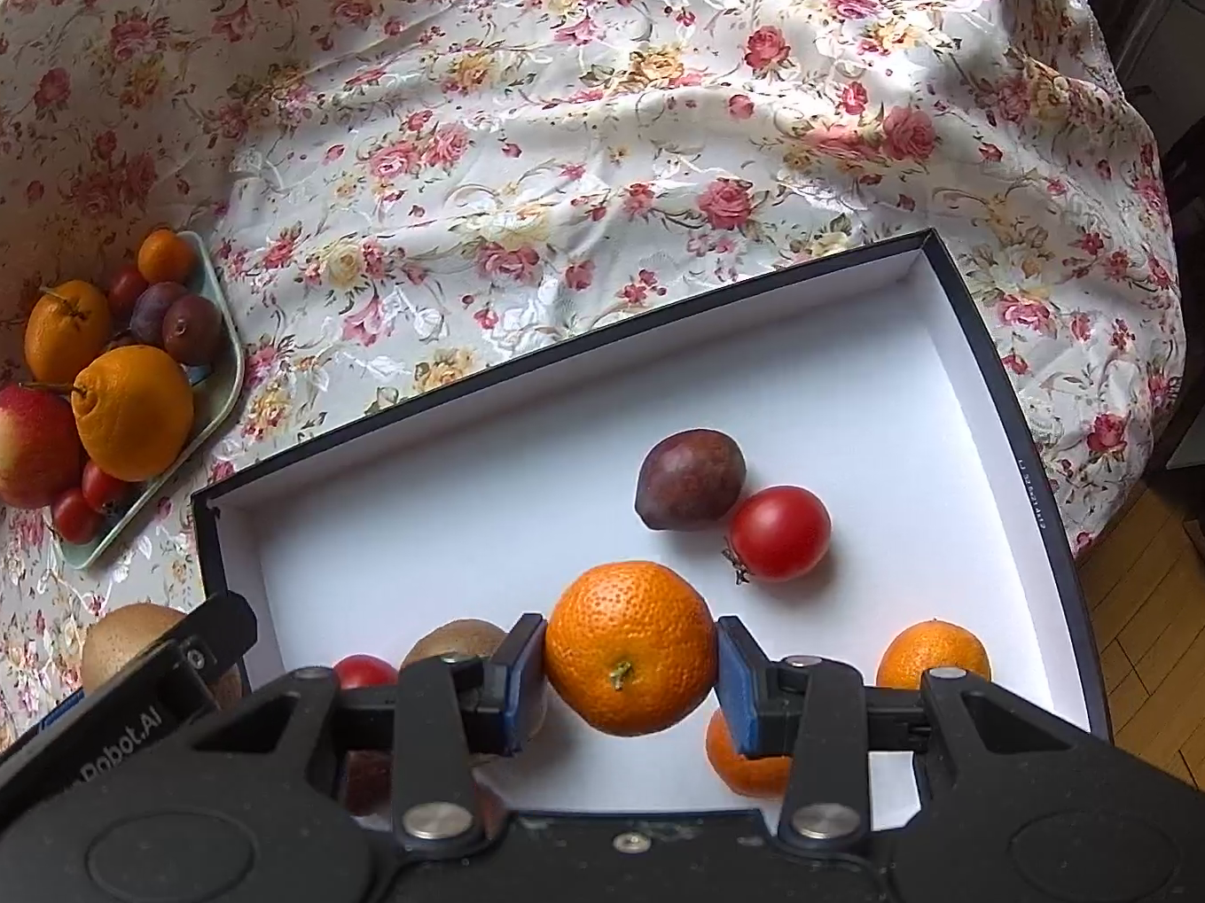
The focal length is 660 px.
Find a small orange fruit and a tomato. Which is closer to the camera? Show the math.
Small orange fruit: at (629, 642), depth ≈ 11.6 cm
Tomato: at (778, 538), depth ≈ 21.9 cm
Comparison: 11.6 < 21.9
Closer: small orange fruit
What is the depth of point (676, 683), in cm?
11.6
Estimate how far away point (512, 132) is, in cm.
28.8
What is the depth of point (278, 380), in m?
0.28
